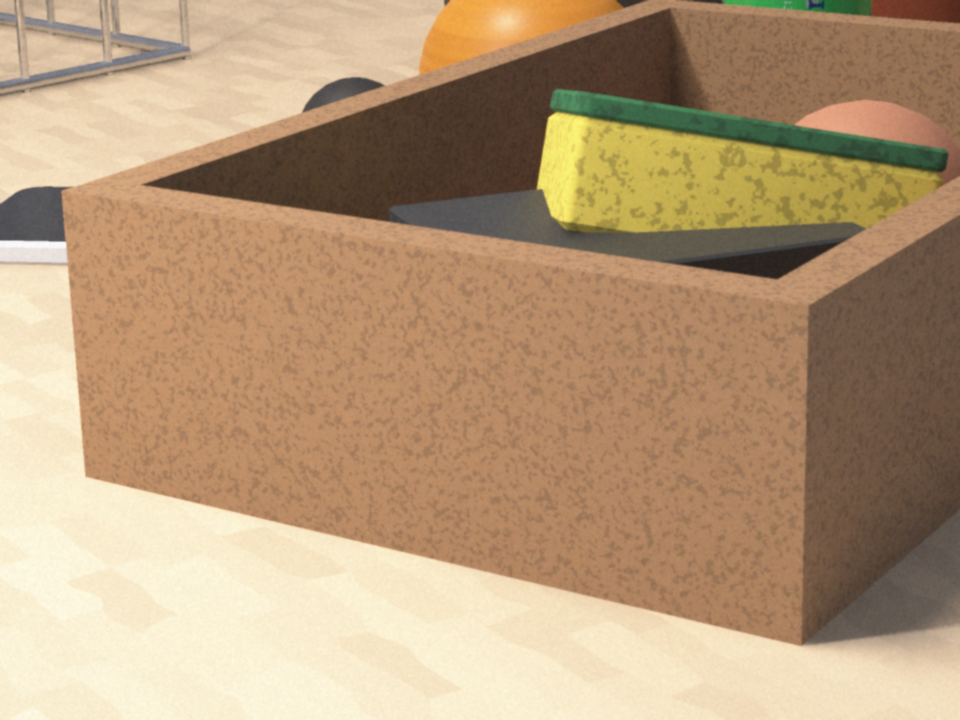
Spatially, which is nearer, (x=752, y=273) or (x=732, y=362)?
(x=732, y=362)

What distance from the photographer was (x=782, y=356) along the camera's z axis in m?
0.478

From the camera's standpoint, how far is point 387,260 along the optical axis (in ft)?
1.729

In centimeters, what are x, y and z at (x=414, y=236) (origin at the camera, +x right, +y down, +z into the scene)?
(-1.5, -2.8, 52.8)

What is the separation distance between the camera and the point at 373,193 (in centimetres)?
66.5

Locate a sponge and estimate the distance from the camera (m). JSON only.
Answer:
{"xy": [717, 169], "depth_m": 0.583}

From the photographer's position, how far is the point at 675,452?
0.499 m

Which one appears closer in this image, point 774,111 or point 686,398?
point 686,398

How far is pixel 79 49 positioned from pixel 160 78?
0.090 m

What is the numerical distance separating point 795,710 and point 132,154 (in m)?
0.532

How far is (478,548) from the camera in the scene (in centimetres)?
53.6

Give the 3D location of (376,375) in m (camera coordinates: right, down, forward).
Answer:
(-0.024, 0.004, 0.538)

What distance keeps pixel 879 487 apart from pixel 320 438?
13.0 cm

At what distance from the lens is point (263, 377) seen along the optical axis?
0.557 m

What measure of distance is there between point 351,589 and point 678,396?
3.54 inches

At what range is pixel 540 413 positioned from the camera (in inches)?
20.30

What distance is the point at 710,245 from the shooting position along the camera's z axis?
1.870ft

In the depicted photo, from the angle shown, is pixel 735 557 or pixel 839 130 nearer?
pixel 735 557
